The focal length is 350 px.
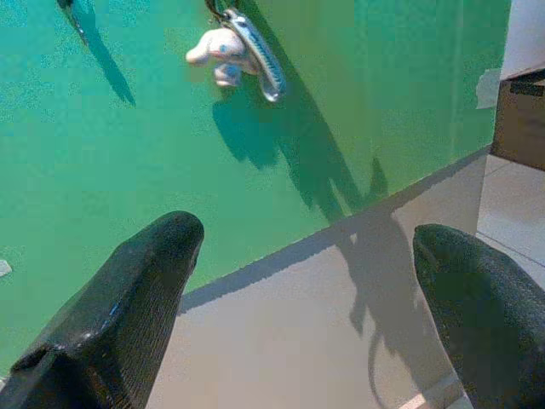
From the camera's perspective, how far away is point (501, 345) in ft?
0.213

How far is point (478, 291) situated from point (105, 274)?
0.251ft

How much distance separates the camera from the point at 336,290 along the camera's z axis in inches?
17.20

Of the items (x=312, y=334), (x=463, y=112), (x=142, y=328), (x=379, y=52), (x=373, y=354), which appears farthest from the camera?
(x=373, y=354)

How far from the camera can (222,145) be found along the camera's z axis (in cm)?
27.9

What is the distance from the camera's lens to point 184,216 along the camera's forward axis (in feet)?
0.316

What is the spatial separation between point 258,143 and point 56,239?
17.1 cm

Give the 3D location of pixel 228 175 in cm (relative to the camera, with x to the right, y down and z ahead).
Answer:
(-4.0, -2.4, 29.3)

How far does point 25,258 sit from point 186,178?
0.130 m

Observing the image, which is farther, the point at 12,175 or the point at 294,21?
the point at 294,21

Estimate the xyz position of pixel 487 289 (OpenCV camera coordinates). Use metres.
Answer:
(0.043, 0.017, 0.071)

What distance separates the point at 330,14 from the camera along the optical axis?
274mm

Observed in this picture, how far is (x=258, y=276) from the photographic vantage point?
368mm

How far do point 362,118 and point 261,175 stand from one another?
0.370ft

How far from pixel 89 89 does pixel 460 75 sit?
0.352m

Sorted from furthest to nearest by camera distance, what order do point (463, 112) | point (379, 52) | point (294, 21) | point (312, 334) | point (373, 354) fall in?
point (373, 354) > point (312, 334) > point (463, 112) > point (379, 52) > point (294, 21)

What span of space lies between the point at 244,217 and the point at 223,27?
0.516ft

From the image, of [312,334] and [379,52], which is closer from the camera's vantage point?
[379,52]

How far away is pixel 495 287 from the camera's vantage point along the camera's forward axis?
0.069 meters

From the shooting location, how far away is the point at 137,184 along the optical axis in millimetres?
264

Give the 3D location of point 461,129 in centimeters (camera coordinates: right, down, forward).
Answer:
(21.6, -8.6, 40.2)

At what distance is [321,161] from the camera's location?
32.8 centimetres

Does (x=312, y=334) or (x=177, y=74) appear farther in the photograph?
(x=312, y=334)
